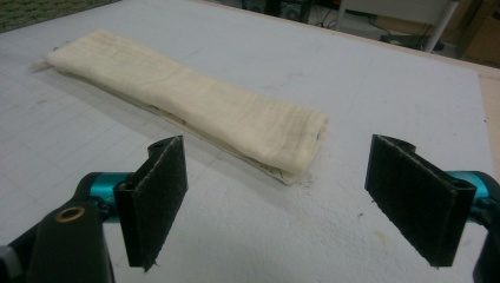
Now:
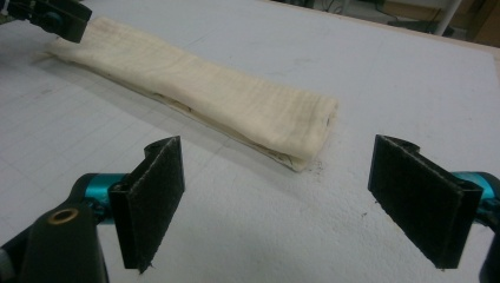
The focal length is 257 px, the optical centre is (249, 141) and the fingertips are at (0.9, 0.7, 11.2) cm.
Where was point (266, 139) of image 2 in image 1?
[258, 153]
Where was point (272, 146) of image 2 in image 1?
[264, 160]
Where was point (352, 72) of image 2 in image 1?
[342, 87]
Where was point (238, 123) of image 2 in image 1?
[231, 136]
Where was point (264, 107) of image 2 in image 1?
[257, 121]
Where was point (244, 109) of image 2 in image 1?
[237, 122]
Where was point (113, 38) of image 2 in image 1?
[111, 50]
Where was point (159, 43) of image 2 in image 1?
[156, 56]
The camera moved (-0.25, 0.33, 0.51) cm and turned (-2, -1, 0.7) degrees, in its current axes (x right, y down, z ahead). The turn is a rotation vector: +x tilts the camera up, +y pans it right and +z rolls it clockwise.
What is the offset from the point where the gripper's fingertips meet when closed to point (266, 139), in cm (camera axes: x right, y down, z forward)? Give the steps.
Same point in image 1: (258, 153)
Lens distortion: small
With the camera's turn undone = (258, 153) rotated by (2, 1, -0.7) degrees = (263, 144)
Parallax in y = 144 - 139 = 5 px, too small to triangulate
Estimated depth ≈ 17.7 cm
Right of the camera = (x - centre x) · depth / focal length = (266 - 249) · 17.7 / 257 = 1.2 cm
Down from the camera = (y - centre y) · depth / focal length = (139 - 141) · 17.7 / 257 = -0.1 cm
From the fingertips = (right, down, depth) - fingertips = (1.2, -0.1, 17.7) - (0.9, 0.7, 11.2) = (0.3, -0.8, 6.5) cm
If I closed now, would that point be between the fingertips? no
